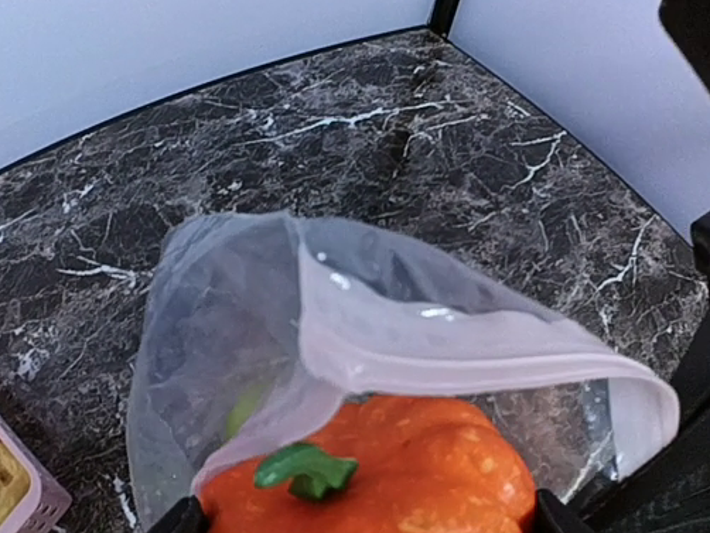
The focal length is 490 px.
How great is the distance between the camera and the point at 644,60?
544 mm

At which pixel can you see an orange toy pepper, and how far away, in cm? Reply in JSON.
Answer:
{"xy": [375, 496], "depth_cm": 7.7}

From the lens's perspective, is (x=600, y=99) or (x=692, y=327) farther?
(x=600, y=99)

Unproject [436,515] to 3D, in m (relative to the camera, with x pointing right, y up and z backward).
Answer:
(0.013, -0.040, -0.071)

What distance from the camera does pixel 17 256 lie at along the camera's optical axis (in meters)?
0.386

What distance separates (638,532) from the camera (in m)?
0.089

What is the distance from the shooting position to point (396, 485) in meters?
0.078

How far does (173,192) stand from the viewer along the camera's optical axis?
0.458 m

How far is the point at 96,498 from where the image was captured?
0.291 meters

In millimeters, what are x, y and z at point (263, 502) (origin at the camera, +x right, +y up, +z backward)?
(-17, -45, -85)

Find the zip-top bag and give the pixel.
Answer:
[212,334]

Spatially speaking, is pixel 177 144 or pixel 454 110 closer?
pixel 177 144

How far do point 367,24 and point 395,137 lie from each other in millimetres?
273

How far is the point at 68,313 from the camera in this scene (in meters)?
0.367

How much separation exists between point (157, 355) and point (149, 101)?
35.8cm

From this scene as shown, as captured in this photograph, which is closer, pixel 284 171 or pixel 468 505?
pixel 468 505

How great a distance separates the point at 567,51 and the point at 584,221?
293 mm

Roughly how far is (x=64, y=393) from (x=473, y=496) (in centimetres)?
36.2

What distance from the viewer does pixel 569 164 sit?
59.1 centimetres
